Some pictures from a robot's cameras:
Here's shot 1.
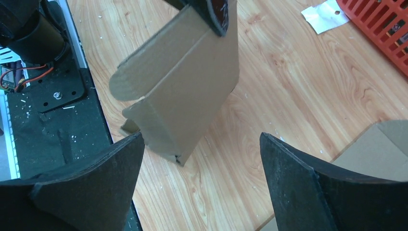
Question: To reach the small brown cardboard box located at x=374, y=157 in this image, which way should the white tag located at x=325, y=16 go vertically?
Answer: down

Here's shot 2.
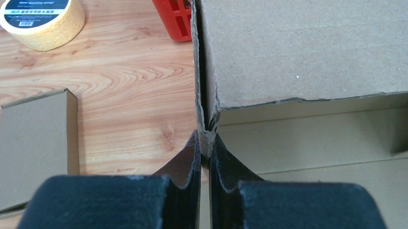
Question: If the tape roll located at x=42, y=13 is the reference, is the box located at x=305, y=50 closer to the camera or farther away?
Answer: closer

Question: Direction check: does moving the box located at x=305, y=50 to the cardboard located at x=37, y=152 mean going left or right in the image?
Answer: left

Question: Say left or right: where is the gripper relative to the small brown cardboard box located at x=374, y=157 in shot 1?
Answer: left

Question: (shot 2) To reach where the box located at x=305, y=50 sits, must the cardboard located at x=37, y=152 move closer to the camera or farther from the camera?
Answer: closer

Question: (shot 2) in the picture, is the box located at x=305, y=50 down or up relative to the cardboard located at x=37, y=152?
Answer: up

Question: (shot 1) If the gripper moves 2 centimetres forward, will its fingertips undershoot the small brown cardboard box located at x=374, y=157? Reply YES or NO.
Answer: YES

